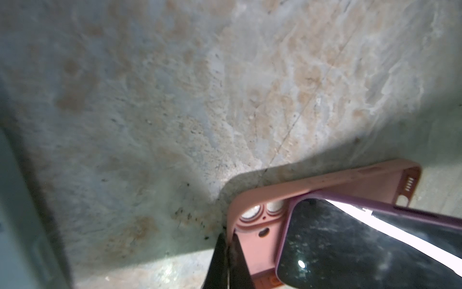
Input: In the direction the fingers point, how far is the phone case seen at (325, 185) ahead of the jaws? No need to be exact. Tell me briefly.
Output: About 0.01 m, forward only.
Input: Up or down from the gripper's aim in the wrist cam: how far to the phone case seen at (325, 185)? No need to be exact. Tell me briefly.
Output: Estimate: 0.03 m up.
Input: State whether the purple phone seen at (350, 245) appears left or right of the gripper. Tell me briefly.
Output: Right for the purple phone seen at (350, 245).
Input: Which way is the phone case seen at (325, 185), left or right of the gripper jaws? Tell me briefly.
Output: That's right.
